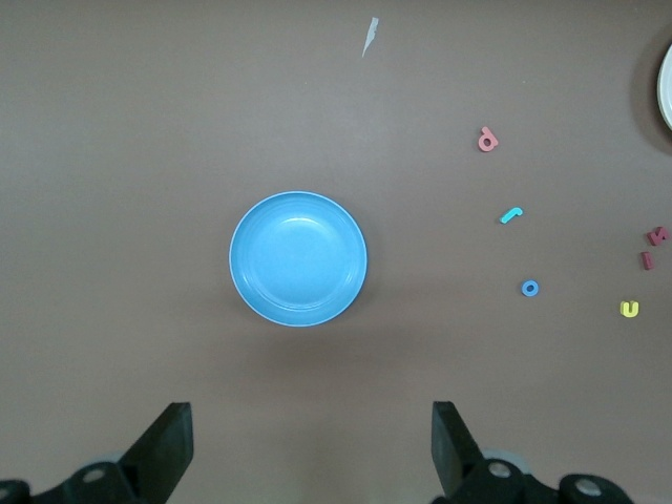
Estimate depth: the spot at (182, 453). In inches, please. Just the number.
5.6

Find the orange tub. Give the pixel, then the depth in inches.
not in view

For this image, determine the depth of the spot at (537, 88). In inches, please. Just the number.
22.6

